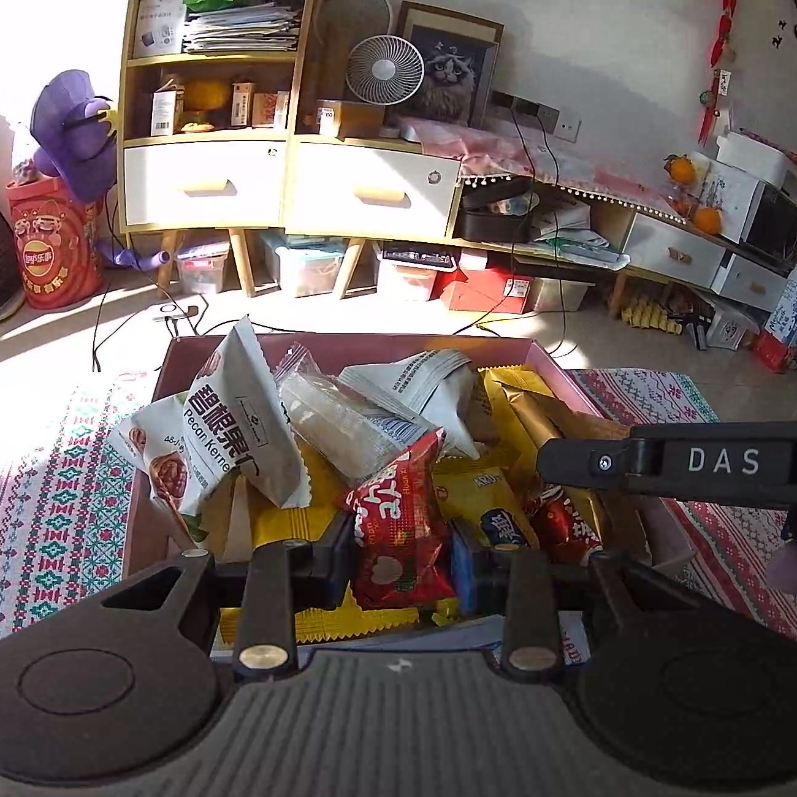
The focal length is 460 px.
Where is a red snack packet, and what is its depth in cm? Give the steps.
Pixel: (401, 532)
Edges: (355, 522), (440, 517)
Apparent size = √((440 − 355)² + (522 − 517)²) = 85 px
Real size ≈ 2.4 cm
Distance from the camera = focal length × real size / apparent size = 460 × 2.4 / 85 = 13.0 cm
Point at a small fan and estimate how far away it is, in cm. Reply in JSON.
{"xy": [384, 73], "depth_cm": 80.4}
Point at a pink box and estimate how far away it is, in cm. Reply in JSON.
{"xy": [156, 537], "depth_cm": 15.5}
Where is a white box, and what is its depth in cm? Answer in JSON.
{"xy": [241, 89], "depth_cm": 78.0}
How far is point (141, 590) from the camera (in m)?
0.076
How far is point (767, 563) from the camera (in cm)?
23.1
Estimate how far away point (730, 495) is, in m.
0.080
